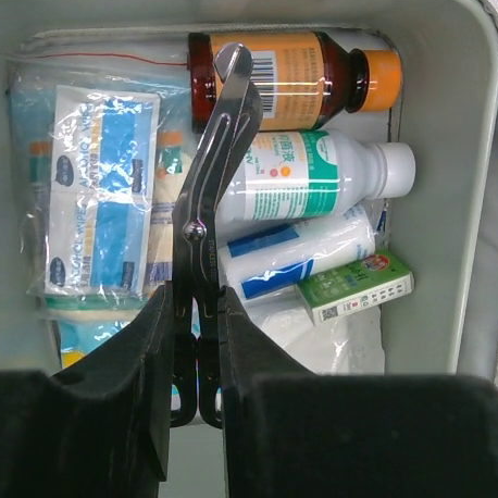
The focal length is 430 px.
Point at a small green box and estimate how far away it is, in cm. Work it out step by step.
Position in the image: (361, 285)
Endpoints: (304, 305), (406, 267)
Size in pixels = sqrt((406 - 304)**2 + (305 - 267)**2) = 109 px
True size ~ 5.8 cm
Distance = focal length * true size / size in pixels = 430 * 5.8 / 109 = 22.9 cm
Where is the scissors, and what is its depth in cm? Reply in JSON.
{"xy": [233, 125], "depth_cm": 12.1}
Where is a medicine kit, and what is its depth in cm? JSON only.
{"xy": [476, 225], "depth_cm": 18.2}
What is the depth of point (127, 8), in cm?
16.7
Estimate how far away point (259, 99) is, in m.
0.120
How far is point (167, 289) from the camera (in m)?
0.134
